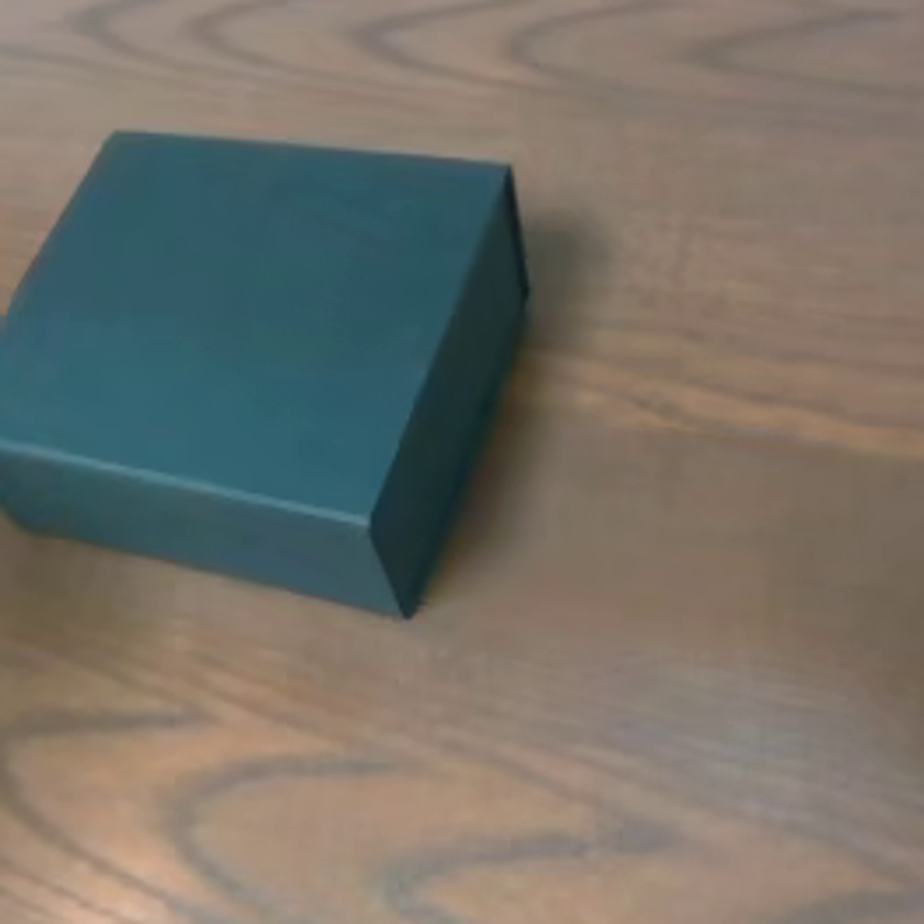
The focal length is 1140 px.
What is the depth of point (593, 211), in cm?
57.0
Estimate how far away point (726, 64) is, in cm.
60.0
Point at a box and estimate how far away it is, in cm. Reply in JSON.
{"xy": [225, 404], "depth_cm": 45.1}
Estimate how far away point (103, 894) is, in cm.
45.6
